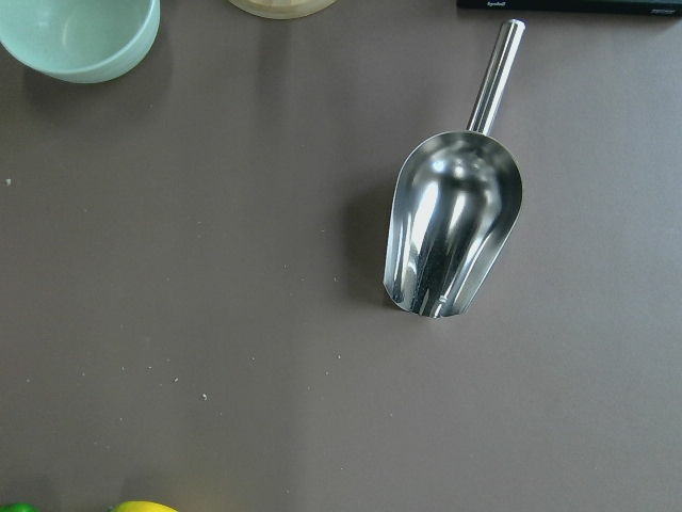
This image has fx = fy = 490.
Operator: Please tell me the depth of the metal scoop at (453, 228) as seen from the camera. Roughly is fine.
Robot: approximately 15 inches
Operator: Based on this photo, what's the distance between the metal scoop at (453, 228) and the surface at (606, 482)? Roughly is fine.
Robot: approximately 9 inches
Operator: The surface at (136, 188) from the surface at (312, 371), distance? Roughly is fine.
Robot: approximately 9 inches
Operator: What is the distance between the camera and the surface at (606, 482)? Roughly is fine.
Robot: approximately 15 inches
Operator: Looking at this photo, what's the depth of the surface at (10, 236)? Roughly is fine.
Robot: approximately 17 inches
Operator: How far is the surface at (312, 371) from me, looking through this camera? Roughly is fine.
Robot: approximately 16 inches
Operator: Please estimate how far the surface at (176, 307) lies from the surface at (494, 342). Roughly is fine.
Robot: approximately 10 inches
